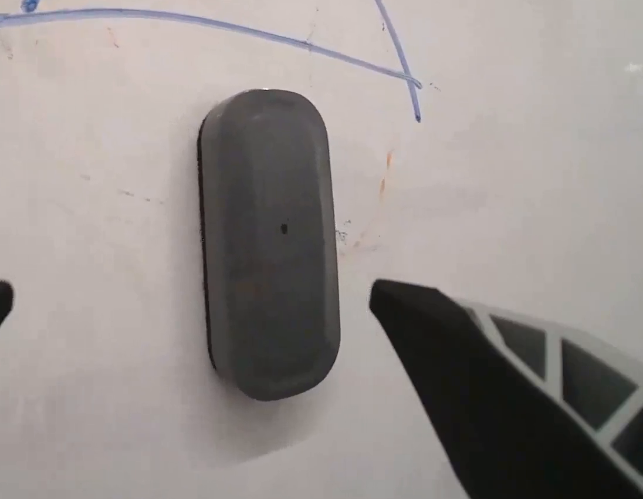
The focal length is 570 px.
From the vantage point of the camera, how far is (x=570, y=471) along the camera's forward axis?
0.249ft

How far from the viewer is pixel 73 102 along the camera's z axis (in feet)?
0.639

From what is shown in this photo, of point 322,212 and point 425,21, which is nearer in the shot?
point 322,212

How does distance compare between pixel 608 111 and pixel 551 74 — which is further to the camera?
pixel 608 111

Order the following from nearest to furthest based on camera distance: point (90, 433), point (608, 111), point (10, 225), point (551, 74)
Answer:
1. point (10, 225)
2. point (90, 433)
3. point (551, 74)
4. point (608, 111)

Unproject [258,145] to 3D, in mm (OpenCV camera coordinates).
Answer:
(-22, -39, 222)

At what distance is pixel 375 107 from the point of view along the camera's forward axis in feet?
0.995

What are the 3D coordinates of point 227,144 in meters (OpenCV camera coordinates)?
(-0.034, -0.039, 0.216)

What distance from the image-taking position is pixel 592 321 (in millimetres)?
462

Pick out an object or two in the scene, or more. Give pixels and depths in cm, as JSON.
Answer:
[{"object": "eraser", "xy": [268, 249], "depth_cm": 22.7}]

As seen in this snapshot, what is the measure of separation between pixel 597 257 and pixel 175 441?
366 millimetres

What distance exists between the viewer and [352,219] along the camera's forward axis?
11.54 inches

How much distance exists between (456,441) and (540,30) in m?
0.394

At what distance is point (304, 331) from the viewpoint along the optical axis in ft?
0.790

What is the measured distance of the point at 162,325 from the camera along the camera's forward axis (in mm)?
225

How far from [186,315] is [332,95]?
13.0 centimetres

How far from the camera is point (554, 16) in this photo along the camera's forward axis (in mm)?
431
